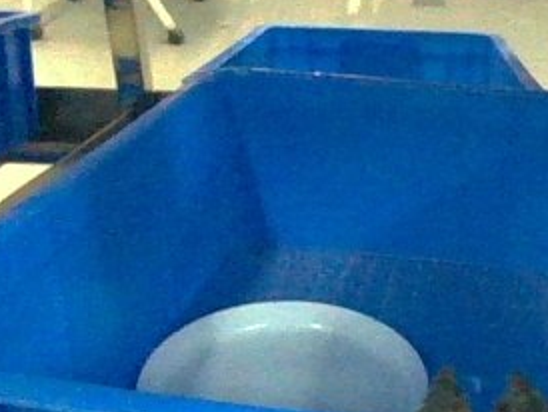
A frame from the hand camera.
Q: Tell me how far into the scene the surface at (403, 277) sits, measured from the camera.
A: 69.1 centimetres
Q: From the camera, how far is the surface at (23, 135)?
A: 120.3 centimetres
Q: What depth does the camera see the surface at (229, 95) at?
A: 70.2 centimetres
Q: What is the distance between the camera and the surface at (435, 309)?
A: 64.3 centimetres
Q: From the camera, how far is the surface at (449, 63)?
A: 110.8 centimetres
Q: Work out how far the surface at (377, 263) is from the surface at (7, 17).
A: 66.7 centimetres
